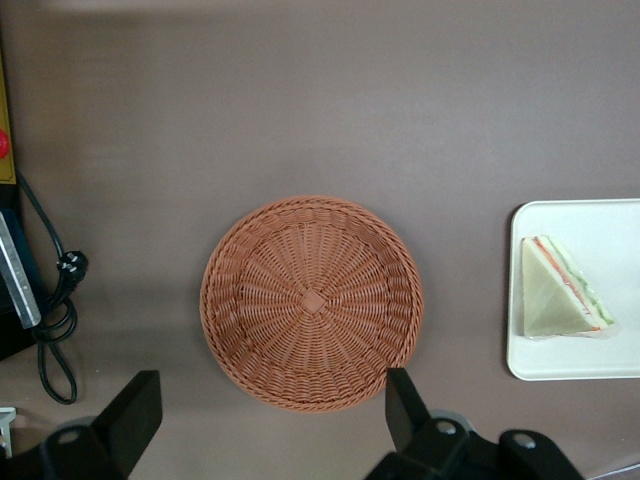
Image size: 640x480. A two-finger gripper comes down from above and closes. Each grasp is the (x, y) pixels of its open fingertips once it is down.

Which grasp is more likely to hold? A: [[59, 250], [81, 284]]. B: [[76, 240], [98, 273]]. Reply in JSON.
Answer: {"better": "A", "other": "slips"}

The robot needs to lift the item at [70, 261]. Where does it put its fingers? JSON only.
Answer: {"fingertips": [[56, 265], [88, 272]]}

